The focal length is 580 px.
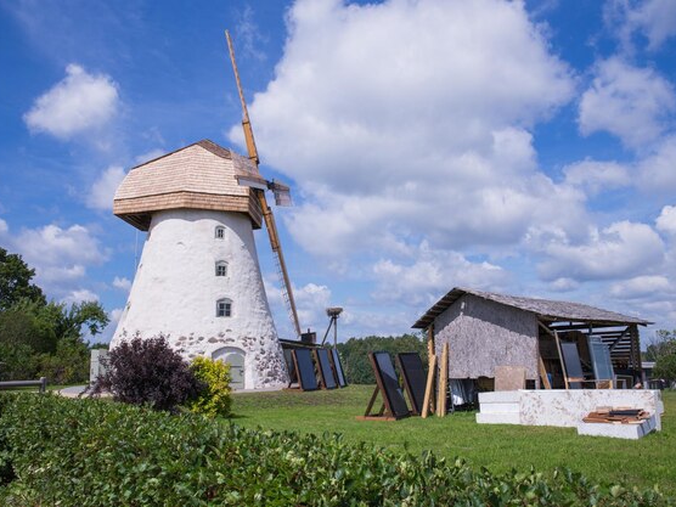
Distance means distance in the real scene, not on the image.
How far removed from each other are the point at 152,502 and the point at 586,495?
10.3ft

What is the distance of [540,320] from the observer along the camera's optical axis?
609 inches

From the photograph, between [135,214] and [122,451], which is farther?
[135,214]

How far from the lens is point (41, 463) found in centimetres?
702

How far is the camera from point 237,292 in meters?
27.6

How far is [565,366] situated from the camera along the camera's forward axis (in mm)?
15825

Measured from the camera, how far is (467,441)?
9.82m

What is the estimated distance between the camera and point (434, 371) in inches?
596

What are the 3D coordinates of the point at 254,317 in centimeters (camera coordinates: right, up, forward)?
(-401, -310, 2776)

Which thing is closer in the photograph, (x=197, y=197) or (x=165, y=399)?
(x=165, y=399)

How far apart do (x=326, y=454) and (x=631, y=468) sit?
539 centimetres

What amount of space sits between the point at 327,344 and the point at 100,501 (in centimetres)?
2959

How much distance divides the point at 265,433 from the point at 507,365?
12.2 metres

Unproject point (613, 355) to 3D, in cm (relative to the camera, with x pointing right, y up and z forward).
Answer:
(1014, -376, 2102)

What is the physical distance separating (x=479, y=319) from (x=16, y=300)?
55.8m

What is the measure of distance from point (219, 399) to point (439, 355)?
20.1 ft

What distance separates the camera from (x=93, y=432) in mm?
5757

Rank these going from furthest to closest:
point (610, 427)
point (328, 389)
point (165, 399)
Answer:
point (328, 389) > point (165, 399) > point (610, 427)

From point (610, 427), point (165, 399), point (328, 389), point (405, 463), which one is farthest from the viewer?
point (328, 389)

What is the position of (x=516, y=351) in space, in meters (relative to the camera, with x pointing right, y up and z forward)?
(4.76, -2.63, 15.30)

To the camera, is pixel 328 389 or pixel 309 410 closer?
pixel 309 410

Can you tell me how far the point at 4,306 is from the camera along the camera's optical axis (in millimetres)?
57159

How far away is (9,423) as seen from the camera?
8844mm
